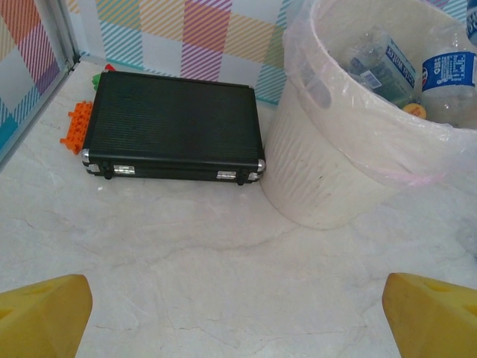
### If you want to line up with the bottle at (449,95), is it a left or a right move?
right

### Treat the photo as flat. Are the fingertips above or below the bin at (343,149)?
below

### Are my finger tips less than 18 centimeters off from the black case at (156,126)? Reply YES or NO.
NO

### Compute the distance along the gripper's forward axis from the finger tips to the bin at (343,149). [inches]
9.8

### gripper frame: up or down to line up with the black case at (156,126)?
down

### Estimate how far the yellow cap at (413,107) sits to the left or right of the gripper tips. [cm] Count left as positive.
-22.6

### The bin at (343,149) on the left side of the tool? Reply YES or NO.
NO

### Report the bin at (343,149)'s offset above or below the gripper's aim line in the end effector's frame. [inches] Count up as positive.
-1.7

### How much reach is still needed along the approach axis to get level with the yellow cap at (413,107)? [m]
0.300

